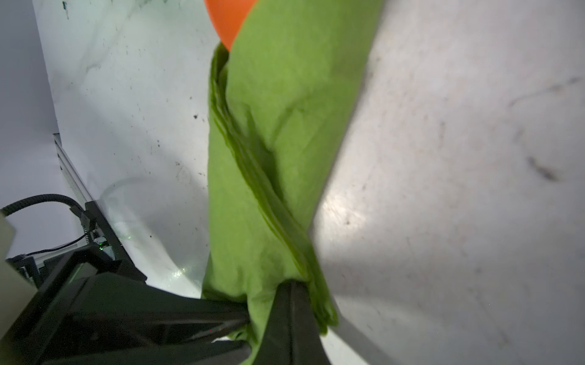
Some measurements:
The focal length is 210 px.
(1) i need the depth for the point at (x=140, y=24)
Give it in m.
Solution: 0.130
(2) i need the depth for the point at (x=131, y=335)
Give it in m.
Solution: 0.105
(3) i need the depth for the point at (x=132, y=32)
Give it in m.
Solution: 0.138
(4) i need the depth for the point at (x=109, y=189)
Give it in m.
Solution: 0.253
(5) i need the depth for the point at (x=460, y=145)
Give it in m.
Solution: 0.052
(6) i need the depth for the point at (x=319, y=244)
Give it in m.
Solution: 0.085
